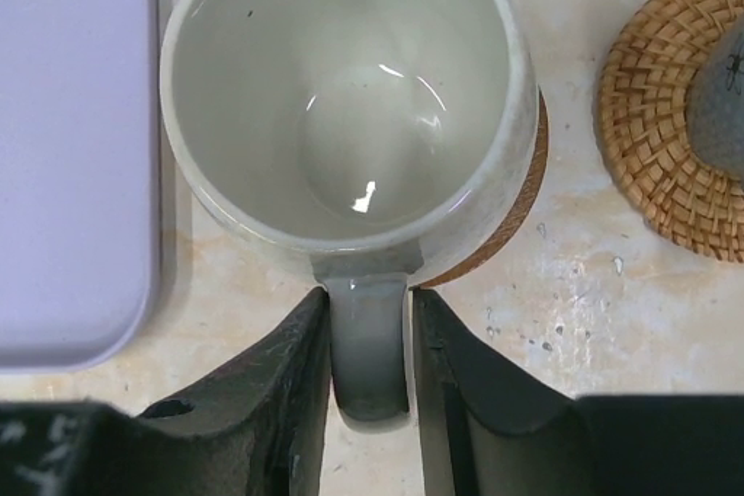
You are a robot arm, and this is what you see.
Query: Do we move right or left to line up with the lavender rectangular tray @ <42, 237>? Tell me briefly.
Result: Looks like left.
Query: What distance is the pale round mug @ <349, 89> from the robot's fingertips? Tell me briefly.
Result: 6.7cm away.
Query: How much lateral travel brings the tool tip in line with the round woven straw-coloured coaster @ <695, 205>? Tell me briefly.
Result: Looks like 11.1cm right.
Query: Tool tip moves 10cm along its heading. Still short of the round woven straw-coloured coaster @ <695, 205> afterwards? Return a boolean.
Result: False
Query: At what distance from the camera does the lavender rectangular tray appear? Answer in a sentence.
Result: The depth is 21.9cm.
